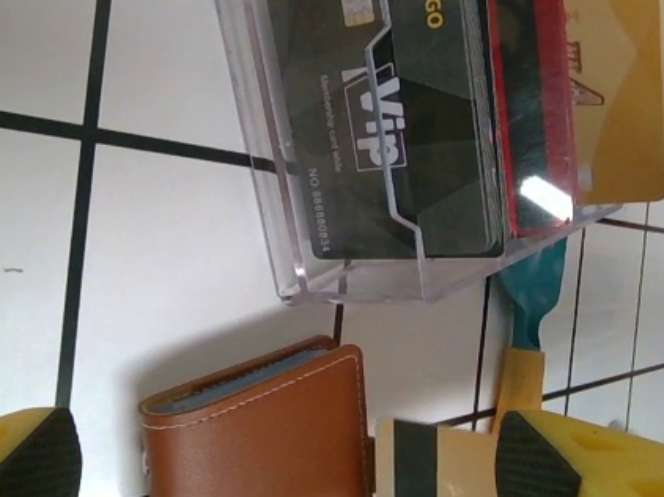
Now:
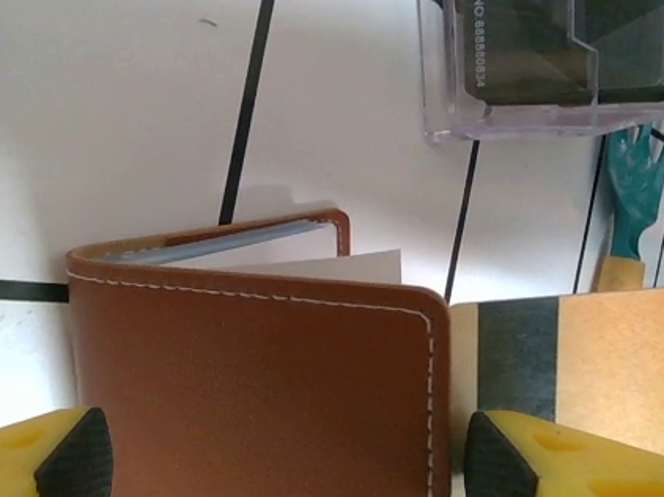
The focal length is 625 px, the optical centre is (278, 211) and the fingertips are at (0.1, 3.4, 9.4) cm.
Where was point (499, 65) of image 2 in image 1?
[340, 231]
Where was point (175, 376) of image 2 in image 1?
out of view
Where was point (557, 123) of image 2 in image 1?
[401, 290]
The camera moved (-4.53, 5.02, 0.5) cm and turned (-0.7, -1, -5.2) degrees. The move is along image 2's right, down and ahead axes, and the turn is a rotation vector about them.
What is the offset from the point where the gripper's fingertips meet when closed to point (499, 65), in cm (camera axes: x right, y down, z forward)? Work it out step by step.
Match in image 1: (340, 231)
Lens distortion: small
With the camera's turn undone = (340, 231) rotated by (0.7, 1, 5.2) degrees = (349, 229)
Parallax in y = 229 - 65 = 164 px
Pixels from centre = 229 - 211 = 18 px
Depth = (focal length * move down - pixels from centre * move ahead) / parallax = (625 * 5.02 - 18 * 0.5) / 164 = (3137.5 - 9) / 164 = 3128.5 / 164 = 19.1 cm
Right of the camera = (x - centre x) * depth / focal length = (499 - 278) * 19.1 / 625 = 6.8 cm
Down from the camera = (y - centre y) * depth / focal length = (65 - 211) * 19.1 / 625 = -4.5 cm
From the fingertips = (right, down, depth) - fingertips = (6.8, -4.5, 19.1) - (0.1, 3.4, 9.4) = (6.7, -7.9, 9.7) cm
If I closed now, would that point be between the fingertips? no
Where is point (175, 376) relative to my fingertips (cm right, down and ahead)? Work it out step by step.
Match in image 1: out of view, so can't triangulate
Depth ≈ 10.6 cm
Right of the camera = (x - centre x) * depth / focal length = (175 - 278) * 10.6 / 625 = -1.7 cm
Down from the camera = (y - centre y) * depth / focal length = (376 - 211) * 10.6 / 625 = 2.8 cm
From the fingertips = (right, down, depth) - fingertips = (-1.7, 2.8, 10.6) - (0.1, 3.4, 9.4) = (-1.8, -0.6, 1.2) cm
If I closed now, would that point be between the fingertips? maybe
